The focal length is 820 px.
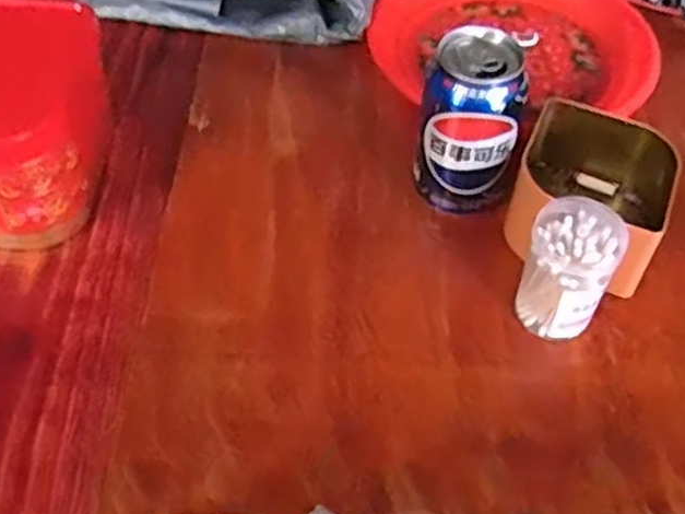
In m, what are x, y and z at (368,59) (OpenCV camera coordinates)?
(0.021, -0.157, 0.669)

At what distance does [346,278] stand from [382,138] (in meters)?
0.14

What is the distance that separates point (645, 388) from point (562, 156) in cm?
19.2

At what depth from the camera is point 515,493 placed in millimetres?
433

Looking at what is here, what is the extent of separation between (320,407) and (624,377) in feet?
0.60

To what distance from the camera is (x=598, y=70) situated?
2.199 ft

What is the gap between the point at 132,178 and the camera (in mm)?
583

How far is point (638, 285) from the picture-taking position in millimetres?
525

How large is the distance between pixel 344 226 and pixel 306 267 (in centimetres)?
4.6

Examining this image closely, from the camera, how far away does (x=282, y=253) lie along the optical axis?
53.6 cm

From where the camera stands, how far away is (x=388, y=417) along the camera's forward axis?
46.0cm

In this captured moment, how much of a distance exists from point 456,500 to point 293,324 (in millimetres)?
146

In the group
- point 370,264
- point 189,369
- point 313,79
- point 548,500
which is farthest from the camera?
point 313,79

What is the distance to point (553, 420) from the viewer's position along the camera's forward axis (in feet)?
1.52

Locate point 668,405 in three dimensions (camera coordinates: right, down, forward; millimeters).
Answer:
(190, 86, 467)

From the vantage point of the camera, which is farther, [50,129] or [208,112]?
[208,112]

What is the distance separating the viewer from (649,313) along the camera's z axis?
513 millimetres

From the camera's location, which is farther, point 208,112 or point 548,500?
point 208,112

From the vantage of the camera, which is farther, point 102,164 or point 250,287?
point 102,164

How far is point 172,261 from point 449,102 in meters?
0.20

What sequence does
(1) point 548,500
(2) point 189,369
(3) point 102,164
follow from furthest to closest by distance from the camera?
1. (3) point 102,164
2. (2) point 189,369
3. (1) point 548,500

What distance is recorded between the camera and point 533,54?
2.268ft

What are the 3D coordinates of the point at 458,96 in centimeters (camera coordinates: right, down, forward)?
(7.1, -9.7, 50.4)
